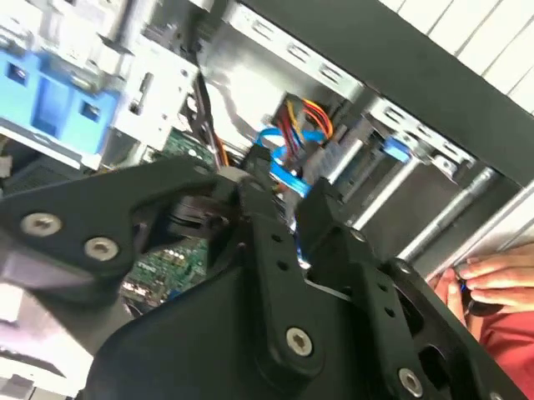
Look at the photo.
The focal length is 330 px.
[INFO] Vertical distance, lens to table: 14.6 inches
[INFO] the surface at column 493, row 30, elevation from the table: 0.0 inches
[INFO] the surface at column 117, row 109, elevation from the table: 6.4 inches
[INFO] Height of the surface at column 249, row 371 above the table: 13.1 inches
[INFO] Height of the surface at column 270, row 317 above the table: 12.8 inches
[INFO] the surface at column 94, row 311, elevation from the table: 12.8 inches
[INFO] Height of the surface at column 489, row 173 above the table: 6.7 inches
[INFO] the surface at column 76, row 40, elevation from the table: 6.4 inches
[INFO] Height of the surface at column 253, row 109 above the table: 0.0 inches
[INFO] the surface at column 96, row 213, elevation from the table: 12.1 inches
